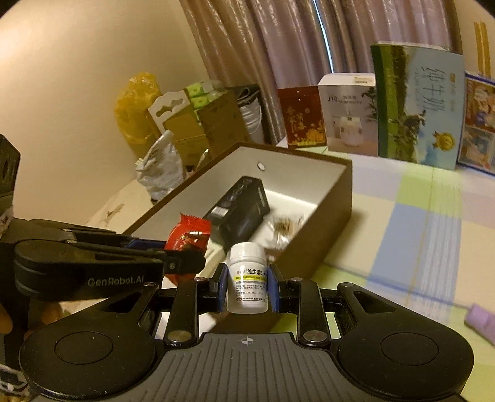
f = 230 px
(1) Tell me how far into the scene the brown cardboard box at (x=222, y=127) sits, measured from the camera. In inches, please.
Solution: 47 inches
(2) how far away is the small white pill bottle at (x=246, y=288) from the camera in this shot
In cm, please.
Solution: 13 centimetres
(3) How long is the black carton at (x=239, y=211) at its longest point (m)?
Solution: 0.13 metres
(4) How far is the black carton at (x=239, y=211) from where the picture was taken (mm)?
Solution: 378 millimetres
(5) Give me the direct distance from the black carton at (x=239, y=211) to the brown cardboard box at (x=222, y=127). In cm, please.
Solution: 96 centimetres
